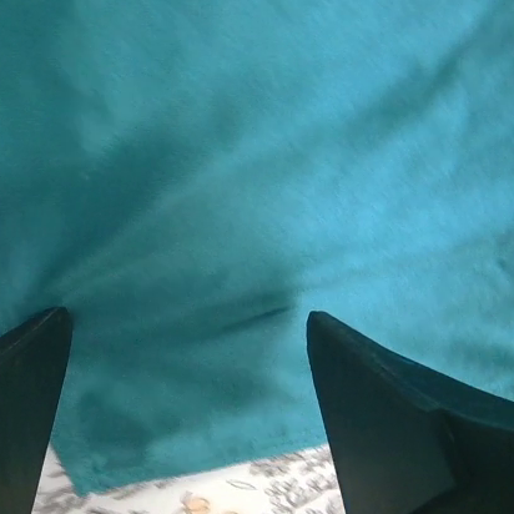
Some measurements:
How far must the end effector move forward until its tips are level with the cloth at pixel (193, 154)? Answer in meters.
About 0.022 metres.
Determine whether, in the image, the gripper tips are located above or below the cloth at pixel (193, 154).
Below.
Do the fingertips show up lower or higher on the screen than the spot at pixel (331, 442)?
Higher.
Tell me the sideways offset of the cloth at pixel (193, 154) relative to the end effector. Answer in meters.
Right: 0.002 metres.
